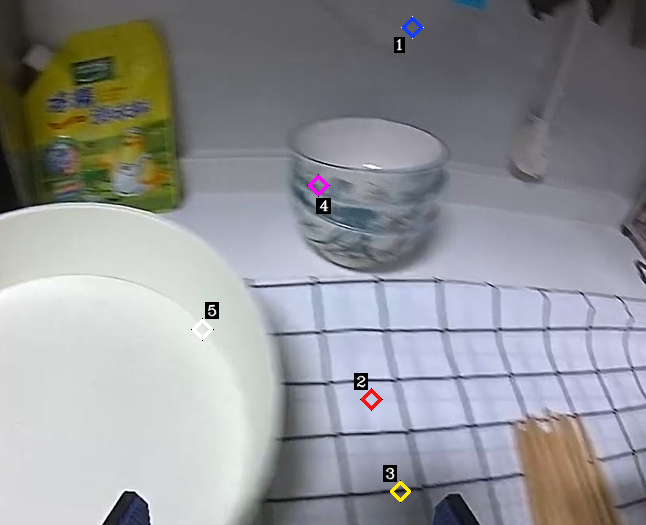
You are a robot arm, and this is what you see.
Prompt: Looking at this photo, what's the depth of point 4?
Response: 33.3 centimetres

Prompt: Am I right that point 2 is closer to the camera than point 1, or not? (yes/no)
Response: Yes

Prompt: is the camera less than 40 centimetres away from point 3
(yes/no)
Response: Yes

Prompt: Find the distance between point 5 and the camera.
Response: 29.5 centimetres

